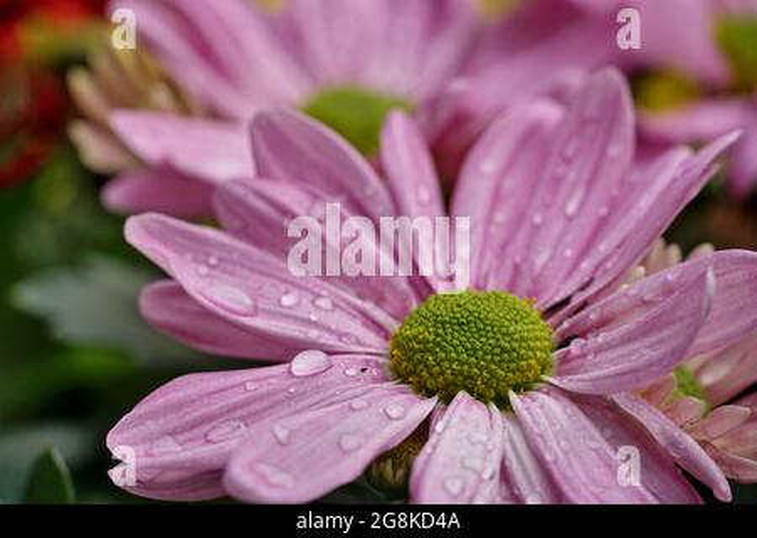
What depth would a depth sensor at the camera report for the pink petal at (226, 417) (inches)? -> 7.5 inches
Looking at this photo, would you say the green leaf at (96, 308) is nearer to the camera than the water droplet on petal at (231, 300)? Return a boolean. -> False
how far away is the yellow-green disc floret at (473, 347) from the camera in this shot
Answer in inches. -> 7.9 inches
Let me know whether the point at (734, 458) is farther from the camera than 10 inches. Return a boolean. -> False
